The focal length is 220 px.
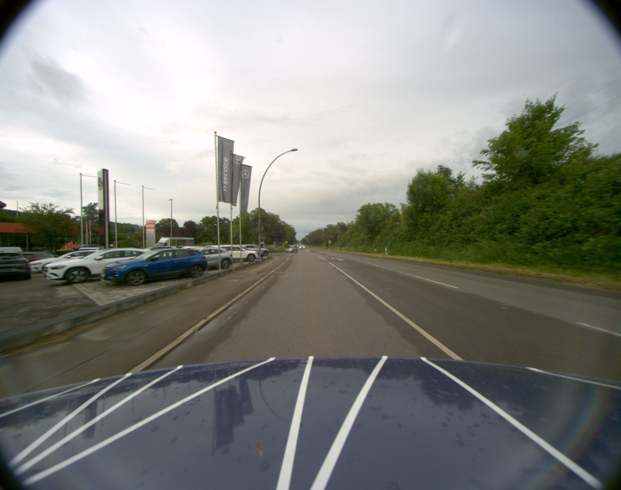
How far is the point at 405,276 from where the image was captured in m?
9.82

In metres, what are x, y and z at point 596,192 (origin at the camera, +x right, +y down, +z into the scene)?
(11.71, -2.28, 8.95)

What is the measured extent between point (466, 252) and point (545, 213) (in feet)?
14.5

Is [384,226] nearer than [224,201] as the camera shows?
No

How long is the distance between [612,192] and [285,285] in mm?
13601

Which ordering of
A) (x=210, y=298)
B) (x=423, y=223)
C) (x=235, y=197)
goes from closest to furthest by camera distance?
(x=210, y=298)
(x=235, y=197)
(x=423, y=223)

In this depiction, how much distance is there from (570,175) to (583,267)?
579 centimetres

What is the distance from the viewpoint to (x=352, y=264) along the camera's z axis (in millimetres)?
16117

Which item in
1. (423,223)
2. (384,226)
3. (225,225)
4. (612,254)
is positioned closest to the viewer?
(612,254)

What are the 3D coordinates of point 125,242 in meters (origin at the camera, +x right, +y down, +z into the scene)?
(-42.37, -1.25, 49.56)

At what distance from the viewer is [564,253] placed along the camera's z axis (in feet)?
28.3

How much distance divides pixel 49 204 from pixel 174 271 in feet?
105

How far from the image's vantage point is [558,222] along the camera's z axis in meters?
9.30

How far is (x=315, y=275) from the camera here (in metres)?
12.0

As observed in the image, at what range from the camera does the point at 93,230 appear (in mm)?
55407

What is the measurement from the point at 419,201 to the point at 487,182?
5.78 meters

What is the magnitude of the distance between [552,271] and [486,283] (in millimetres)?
3420

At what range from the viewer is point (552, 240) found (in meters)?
10.5

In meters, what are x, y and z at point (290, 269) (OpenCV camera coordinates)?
(-1.52, 1.54, 15.60)

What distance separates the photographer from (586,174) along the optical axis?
1054 centimetres

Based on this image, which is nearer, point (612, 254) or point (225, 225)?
point (612, 254)

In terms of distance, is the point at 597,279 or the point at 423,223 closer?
the point at 597,279

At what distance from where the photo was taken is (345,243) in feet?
206
